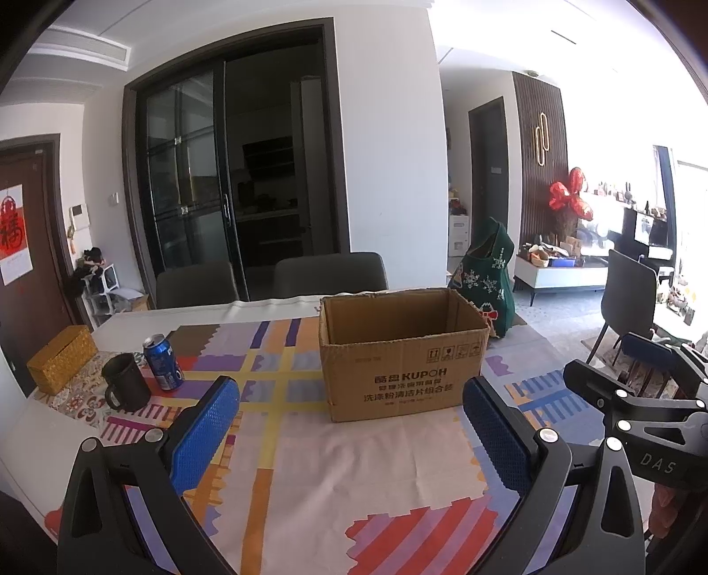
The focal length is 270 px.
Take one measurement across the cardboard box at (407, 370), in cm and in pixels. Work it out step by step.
Physical span ~ 20.6 cm
Edge pixels: (399, 290), (412, 414)
Apparent span = sqrt((412 - 399)**2 + (414 - 290)**2) = 125 px
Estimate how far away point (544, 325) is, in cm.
184.4
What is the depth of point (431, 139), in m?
1.309
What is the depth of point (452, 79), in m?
2.378
